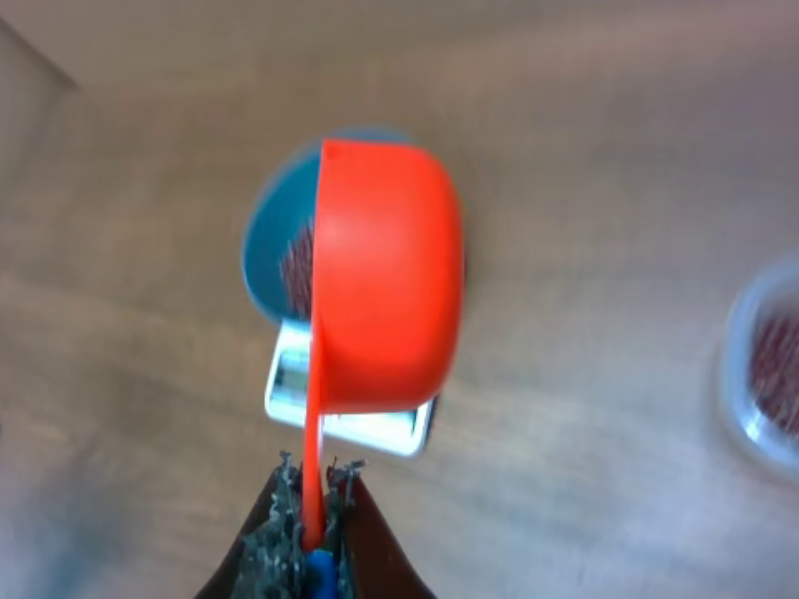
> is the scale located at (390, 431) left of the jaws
nope
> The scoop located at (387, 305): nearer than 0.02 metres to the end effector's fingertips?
nope
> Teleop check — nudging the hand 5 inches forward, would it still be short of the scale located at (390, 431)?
yep
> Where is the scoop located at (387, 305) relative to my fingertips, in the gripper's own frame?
right by 0.010 metres, up by 0.033 metres, forward by 0.008 metres
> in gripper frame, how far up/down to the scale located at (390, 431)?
down by 0.200 metres
